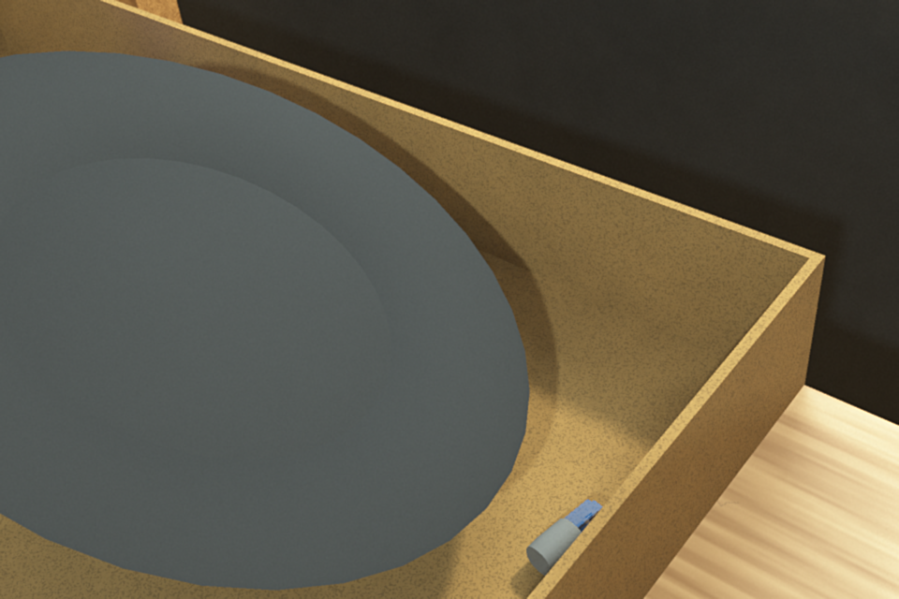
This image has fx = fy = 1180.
(1) Looking at this photo, what's the depth of the plate at pixel (x=235, y=333)? Tell me briefly.
Solution: Depth: 17.4 inches.
(2) Can you tell if the point at (x=596, y=376) is more than 30 inches away from the camera?
Solution: no
(3) In this picture, how far from the camera is the plug at pixel (x=560, y=536)? Tell me briefly.
Solution: Depth: 18.0 inches.
(4) Distance of the point at (x=59, y=303) from camera < 30 inches?
Solution: yes
(5) How far back is the point at (x=549, y=55) relative to the point at (x=480, y=396), as seen by the camera? Tell me briefly.
Solution: It's 19.9 inches farther away.
(6) what's the real distance the plate at pixel (x=235, y=333) to the plug at pixel (x=560, y=536)
Tell me briefly.
Solution: They're about 5.8 inches apart.
(7) distance camera the point at (x=288, y=312)
Tell me briefly.
Solution: Close to 18.3 inches.
